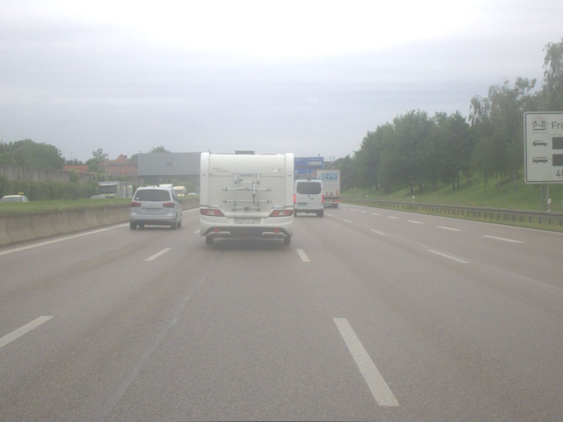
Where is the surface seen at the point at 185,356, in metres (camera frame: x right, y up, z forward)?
(-0.87, -1.33, 11.04)

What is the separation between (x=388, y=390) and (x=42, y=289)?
388 inches

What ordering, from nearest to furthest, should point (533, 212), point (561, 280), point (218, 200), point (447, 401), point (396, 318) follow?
point (447, 401)
point (396, 318)
point (561, 280)
point (218, 200)
point (533, 212)

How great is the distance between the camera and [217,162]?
30.1 m

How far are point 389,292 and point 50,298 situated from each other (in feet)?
17.1

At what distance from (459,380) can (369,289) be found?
29.1ft

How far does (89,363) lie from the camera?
10636mm

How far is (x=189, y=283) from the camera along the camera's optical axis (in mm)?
19597

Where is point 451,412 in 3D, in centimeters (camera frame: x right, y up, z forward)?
(119, -140, 842)

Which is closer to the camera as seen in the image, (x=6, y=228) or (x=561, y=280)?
(x=561, y=280)

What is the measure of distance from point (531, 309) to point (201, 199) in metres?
15.4

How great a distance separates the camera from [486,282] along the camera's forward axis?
2043cm

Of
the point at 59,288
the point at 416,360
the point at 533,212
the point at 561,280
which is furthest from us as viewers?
the point at 533,212

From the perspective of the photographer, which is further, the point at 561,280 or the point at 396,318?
the point at 561,280

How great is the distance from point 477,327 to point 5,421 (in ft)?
23.4

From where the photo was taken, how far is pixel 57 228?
38.4m

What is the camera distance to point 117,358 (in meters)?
11.0

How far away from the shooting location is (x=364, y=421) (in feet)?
26.5

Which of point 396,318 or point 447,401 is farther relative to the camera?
point 396,318

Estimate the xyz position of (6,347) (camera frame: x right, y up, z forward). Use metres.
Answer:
(-2.64, -1.31, 11.58)

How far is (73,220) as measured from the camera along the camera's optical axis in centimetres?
4188

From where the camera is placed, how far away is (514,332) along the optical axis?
13496 millimetres

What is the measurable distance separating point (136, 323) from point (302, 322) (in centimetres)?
194
